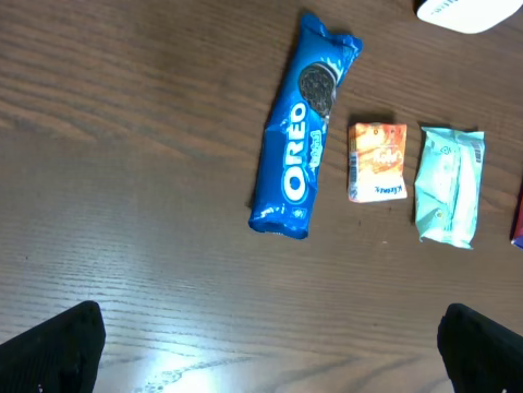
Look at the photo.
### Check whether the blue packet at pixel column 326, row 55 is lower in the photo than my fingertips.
No

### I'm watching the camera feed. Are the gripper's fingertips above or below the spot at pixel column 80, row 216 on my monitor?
Below

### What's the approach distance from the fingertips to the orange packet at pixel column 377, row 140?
9.8in

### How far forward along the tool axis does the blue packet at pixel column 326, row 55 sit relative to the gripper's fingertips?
10.3in

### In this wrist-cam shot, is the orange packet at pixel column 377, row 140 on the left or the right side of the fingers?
Right

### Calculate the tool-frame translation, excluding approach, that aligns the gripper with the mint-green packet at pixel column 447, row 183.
7.1in right / 2.9in down

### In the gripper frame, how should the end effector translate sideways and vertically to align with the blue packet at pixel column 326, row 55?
1.9in right / 1.9in up

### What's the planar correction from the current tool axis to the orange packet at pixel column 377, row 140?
4.0in right / 1.0in down

